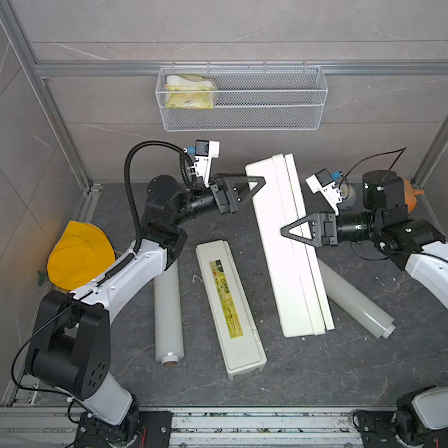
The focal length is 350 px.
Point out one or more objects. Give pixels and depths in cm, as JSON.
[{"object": "aluminium base rail", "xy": [13, 443], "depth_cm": 73.7}, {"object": "closed white wrap dispenser", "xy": [241, 347], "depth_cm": 79.2}, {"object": "yellow wipes packet", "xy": [182, 92], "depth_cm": 88.6}]
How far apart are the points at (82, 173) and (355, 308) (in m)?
0.976
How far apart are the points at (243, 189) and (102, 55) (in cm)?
54.1
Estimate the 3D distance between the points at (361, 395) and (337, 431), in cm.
9.6
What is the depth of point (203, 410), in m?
0.788
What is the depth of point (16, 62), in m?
0.890
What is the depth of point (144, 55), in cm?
91.6
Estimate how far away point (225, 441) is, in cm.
74.2
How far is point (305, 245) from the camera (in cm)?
64.1
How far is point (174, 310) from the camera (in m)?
0.885
